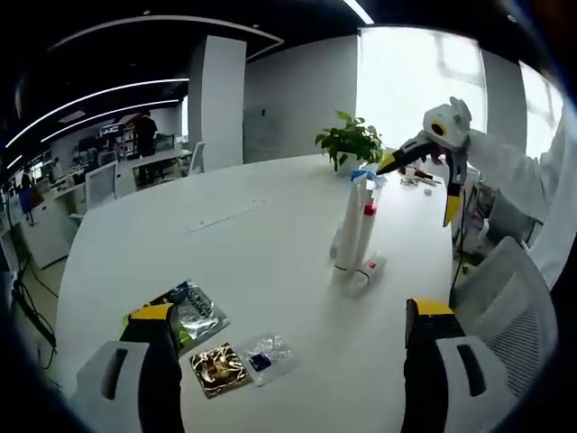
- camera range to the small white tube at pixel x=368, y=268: 0.311 m
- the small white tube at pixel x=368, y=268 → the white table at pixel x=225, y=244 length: 0.304 m
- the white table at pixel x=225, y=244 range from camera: 0.413 m
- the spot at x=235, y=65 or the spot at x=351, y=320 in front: the spot at x=351, y=320
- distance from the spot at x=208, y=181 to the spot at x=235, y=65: 2.737 m
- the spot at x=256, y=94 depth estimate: 3.231 m
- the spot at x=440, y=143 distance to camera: 0.233 m
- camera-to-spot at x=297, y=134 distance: 2.972 m
